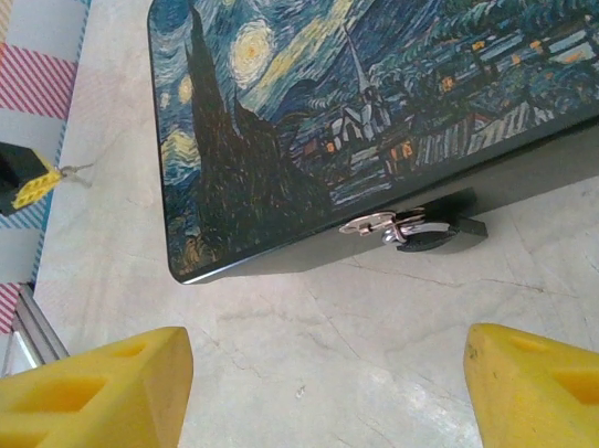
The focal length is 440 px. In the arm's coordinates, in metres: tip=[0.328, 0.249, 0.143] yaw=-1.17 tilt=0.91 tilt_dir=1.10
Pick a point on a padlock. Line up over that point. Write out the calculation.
Padlock: pixel (430, 231)
Spot straight below the gripper: (516, 304)
Offset right in the picture ≈ -0.019 m
Offset up in the picture ≈ 0.031 m
Picture right, in the arm's axes = (cos(yaw), sin(yaw)) = (cos(-1.17), sin(-1.17)) = (0.390, -0.921)
Picture up, in the arm's axes = (-sin(yaw), cos(yaw)) = (0.921, 0.390)
Move = offset right · picture right + offset up · picture up = -0.019 · (0.390, -0.921) + 0.031 · (0.921, 0.390) = (0.021, 0.030) m
New position = tip + move = (0.328, 0.249) + (0.021, 0.030) = (0.349, 0.279) m
Length of the move = √(0.021² + 0.030²) = 0.037 m
Already lined up (within 0.02 m)? 0.037 ≥ 0.02, so no
